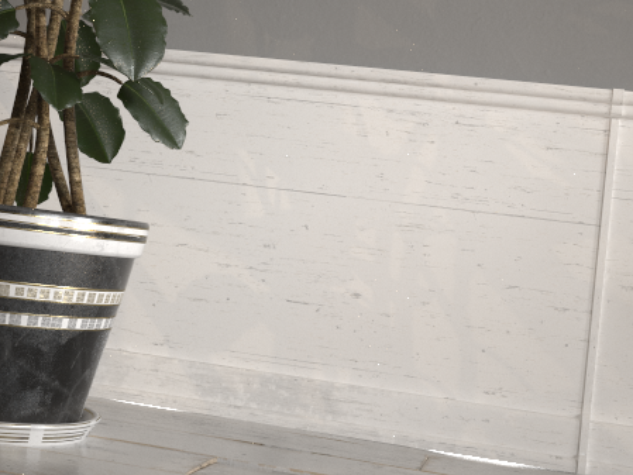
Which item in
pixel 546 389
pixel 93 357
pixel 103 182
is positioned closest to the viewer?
pixel 93 357

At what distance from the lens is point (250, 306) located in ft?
6.88

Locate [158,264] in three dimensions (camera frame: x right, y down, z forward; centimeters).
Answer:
(-27, 4, 213)

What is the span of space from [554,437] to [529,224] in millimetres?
332

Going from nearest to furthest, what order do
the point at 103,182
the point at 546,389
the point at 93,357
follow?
1. the point at 93,357
2. the point at 546,389
3. the point at 103,182

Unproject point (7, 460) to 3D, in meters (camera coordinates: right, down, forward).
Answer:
(-0.36, 0.26, 1.47)

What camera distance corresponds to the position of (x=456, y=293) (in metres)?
2.04

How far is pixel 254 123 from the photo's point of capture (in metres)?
2.10

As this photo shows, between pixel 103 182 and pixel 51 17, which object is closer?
pixel 51 17

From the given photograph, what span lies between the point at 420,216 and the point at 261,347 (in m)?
0.34

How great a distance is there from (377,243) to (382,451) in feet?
1.12

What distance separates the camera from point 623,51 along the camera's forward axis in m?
2.00

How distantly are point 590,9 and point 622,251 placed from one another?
39 centimetres

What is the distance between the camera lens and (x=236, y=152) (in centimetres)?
211

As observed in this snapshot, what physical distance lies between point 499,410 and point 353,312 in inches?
11.0

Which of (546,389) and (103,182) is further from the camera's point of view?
(103,182)

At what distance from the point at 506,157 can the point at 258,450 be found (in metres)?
0.63

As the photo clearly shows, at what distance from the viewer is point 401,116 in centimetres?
206

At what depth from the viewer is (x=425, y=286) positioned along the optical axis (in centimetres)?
205

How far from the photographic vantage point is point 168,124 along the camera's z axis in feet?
5.58

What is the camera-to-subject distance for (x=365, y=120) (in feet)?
6.80

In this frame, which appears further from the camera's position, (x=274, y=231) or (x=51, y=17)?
(x=274, y=231)

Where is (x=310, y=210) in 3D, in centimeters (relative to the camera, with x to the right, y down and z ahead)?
(-1, -5, 208)
